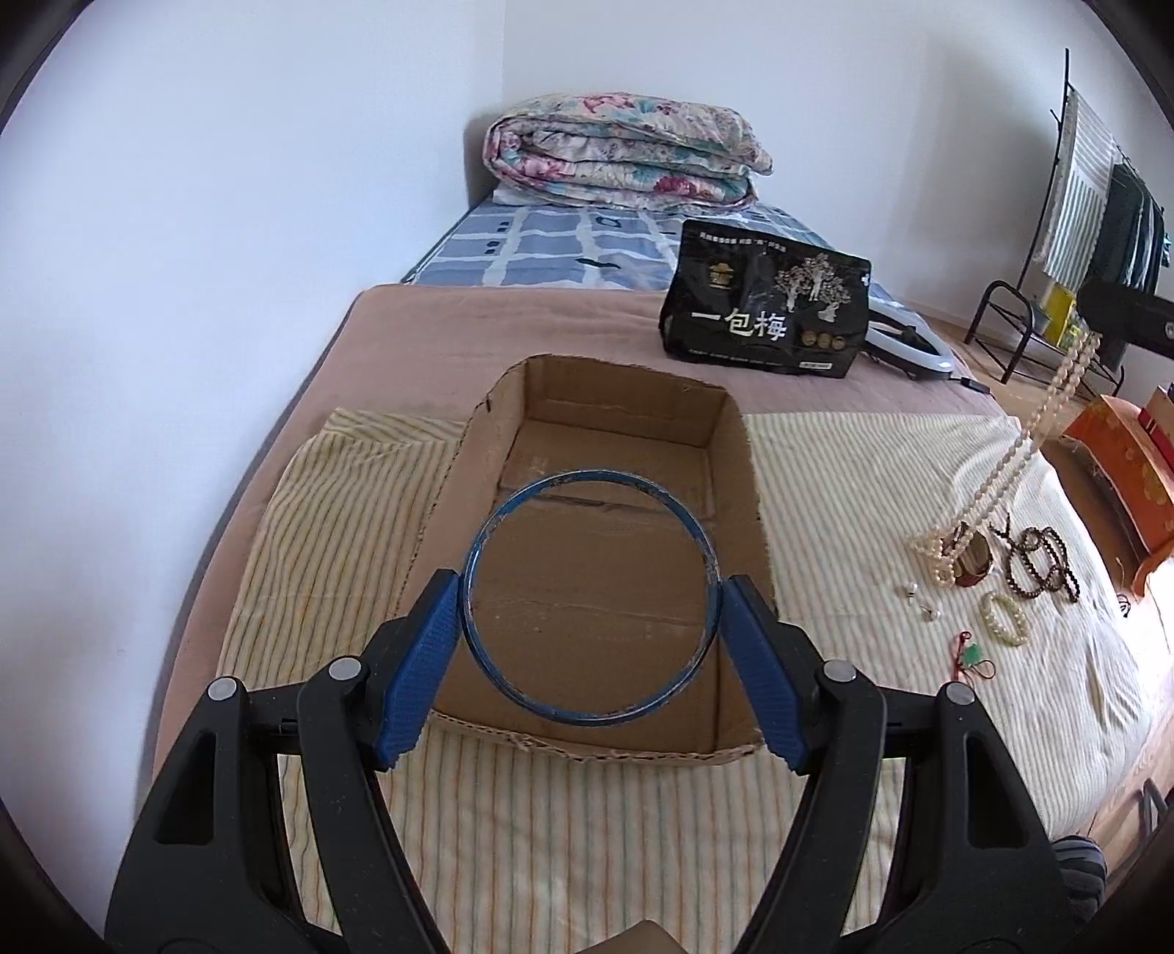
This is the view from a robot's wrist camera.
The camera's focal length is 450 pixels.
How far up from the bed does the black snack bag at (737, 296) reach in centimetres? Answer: 12.6 centimetres.
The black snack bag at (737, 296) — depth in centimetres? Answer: 42.9 centimetres.
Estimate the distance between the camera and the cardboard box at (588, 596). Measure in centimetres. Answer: 26.2 centimetres.
